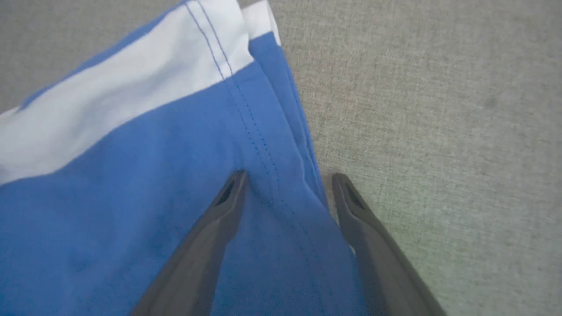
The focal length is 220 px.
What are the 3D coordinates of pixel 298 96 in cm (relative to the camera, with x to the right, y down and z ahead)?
(0.8, -2.9, 10.3)

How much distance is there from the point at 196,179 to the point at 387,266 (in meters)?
0.082

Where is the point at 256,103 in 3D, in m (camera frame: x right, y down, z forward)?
(-0.011, -0.024, 0.099)

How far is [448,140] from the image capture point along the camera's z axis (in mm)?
98

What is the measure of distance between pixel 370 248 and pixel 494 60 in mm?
110

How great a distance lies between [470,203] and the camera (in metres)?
0.095

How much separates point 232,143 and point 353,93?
6.2 centimetres

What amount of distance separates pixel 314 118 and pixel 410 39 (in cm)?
6.1

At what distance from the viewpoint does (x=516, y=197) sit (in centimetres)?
9.4

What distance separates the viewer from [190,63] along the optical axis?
0.101 meters

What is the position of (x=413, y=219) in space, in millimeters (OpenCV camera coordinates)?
(60, 29, 97)

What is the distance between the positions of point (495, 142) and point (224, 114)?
125 millimetres

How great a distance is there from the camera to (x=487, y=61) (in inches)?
3.92

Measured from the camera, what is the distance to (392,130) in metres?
0.100

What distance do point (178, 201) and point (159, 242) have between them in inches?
0.80

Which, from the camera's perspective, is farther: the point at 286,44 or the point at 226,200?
the point at 286,44

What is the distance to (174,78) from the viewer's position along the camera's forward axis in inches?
4.00

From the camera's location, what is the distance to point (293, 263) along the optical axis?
0.303 feet

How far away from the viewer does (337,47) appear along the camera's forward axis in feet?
0.347
